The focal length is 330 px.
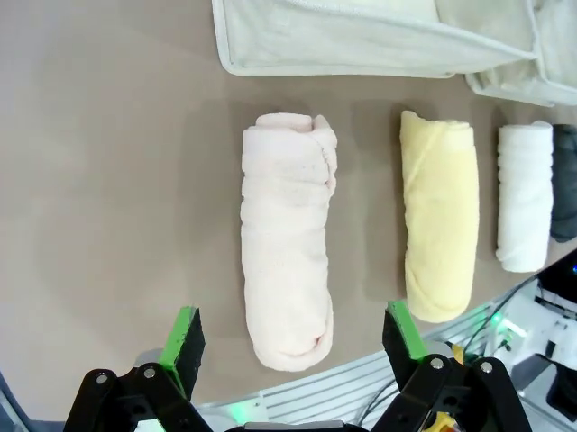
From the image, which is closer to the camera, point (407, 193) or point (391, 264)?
point (407, 193)

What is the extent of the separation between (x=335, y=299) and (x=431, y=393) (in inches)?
10.47

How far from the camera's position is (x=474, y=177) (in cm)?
29.3

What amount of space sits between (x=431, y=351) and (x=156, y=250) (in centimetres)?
23.9

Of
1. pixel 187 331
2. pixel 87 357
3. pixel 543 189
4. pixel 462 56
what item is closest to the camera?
pixel 187 331

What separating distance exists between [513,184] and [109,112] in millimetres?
475

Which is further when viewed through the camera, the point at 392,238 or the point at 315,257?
the point at 392,238

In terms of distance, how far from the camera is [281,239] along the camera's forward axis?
0.240 m

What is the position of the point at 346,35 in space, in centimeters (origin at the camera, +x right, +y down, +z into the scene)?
(3.8, -12.0, 18.6)

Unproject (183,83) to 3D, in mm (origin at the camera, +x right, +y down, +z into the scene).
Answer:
(-90, -119, 255)

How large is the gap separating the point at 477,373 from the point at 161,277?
260 mm

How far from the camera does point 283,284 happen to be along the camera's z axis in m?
0.246

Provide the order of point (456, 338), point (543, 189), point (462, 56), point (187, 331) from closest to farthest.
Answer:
1. point (187, 331)
2. point (462, 56)
3. point (543, 189)
4. point (456, 338)

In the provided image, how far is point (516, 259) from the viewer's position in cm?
37.8

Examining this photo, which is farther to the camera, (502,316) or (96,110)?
(502,316)

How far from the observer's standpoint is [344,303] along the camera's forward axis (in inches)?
13.65

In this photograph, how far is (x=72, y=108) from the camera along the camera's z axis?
0.225 metres

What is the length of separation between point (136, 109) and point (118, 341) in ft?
0.704

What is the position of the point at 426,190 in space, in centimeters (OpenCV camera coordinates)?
(13.5, -3.0, 29.8)

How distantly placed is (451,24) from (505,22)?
0.262 ft

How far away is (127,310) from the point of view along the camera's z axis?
269mm

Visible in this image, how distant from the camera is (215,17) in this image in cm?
24.7

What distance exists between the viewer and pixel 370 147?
1.067ft
